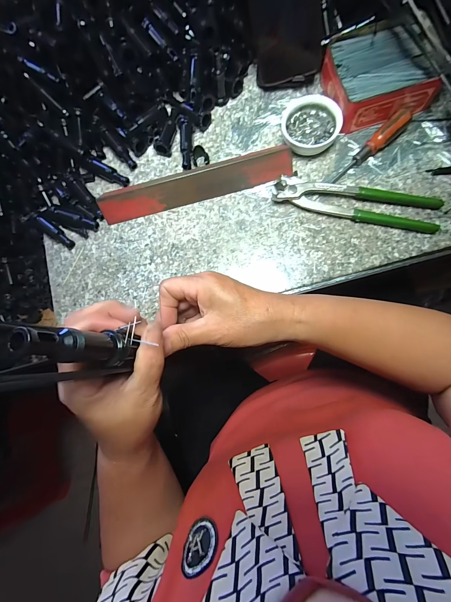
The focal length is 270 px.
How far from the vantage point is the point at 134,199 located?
1.226ft

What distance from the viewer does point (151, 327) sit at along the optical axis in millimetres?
193

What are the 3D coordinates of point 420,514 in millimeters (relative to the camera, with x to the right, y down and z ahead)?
(125, 136, 172)

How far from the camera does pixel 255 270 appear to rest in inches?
13.80

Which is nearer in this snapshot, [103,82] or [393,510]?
[393,510]

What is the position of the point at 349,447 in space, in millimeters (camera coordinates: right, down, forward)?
(104, 123, 226)

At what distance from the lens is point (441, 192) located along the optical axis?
0.341 meters

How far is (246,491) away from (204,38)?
20.80 inches

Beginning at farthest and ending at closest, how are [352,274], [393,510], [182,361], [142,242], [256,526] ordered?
[182,361], [142,242], [352,274], [256,526], [393,510]

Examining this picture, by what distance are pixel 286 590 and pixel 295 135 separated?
0.444m

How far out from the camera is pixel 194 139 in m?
0.395

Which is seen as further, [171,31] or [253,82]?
[253,82]

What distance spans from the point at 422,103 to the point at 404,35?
8.3cm

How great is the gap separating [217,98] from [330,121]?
161 millimetres

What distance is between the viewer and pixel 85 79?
1.321 feet

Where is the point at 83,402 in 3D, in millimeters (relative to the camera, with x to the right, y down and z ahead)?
(-94, 67, 179)

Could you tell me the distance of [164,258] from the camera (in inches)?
14.51

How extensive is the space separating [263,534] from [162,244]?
1.057 ft

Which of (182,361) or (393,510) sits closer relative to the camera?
(393,510)

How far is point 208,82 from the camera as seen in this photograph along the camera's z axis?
38.0 centimetres

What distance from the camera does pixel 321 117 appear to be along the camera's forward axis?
1.202ft

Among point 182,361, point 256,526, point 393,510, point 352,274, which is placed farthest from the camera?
point 182,361

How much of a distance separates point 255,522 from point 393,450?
119 mm
